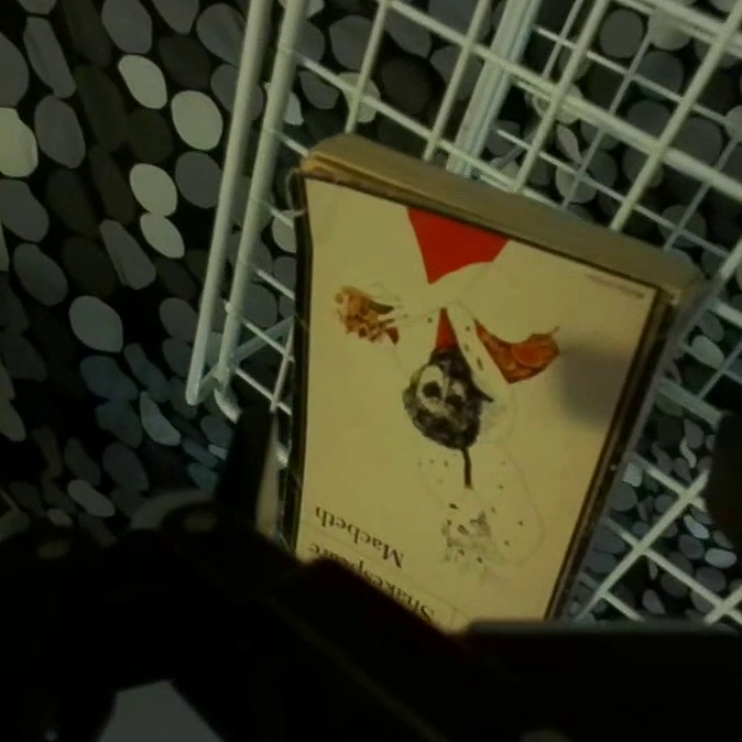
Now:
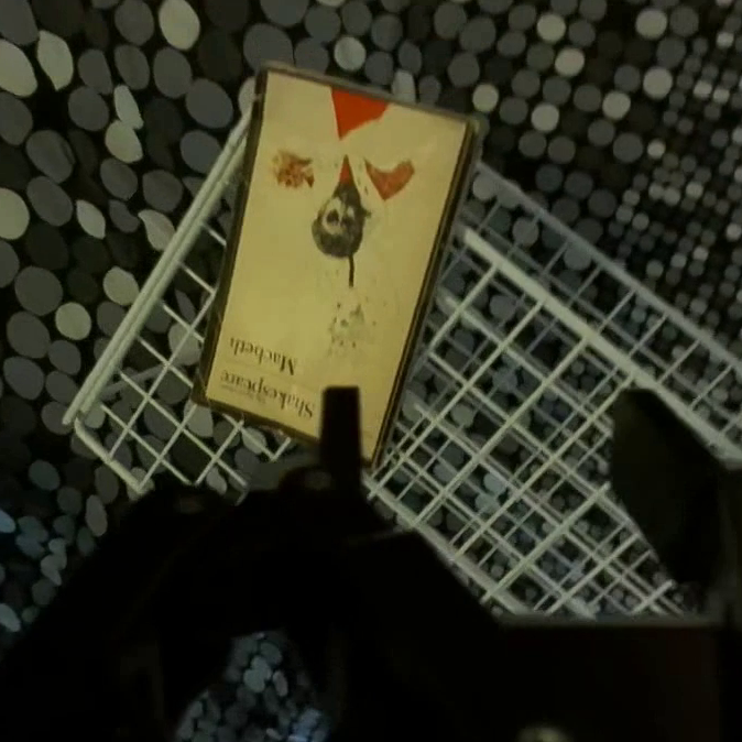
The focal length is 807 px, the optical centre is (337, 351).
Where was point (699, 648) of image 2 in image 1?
on the gripper
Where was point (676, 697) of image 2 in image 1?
on the gripper
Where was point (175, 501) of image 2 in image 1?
on the gripper
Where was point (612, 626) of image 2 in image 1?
on the gripper
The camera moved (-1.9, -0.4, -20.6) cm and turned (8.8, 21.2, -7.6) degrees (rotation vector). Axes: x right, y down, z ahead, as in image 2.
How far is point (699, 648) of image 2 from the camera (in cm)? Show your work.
Same point in image 1: it moves with the camera, so can't triangulate
Estimated depth ≈ 9.2 cm
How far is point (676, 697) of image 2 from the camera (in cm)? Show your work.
Same point in image 1: it moves with the camera, so can't triangulate
Estimated depth ≈ 8.5 cm
